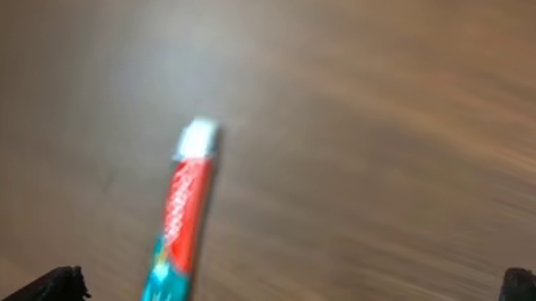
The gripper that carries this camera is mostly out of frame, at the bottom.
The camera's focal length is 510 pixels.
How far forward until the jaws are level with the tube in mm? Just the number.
182
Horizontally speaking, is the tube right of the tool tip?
no
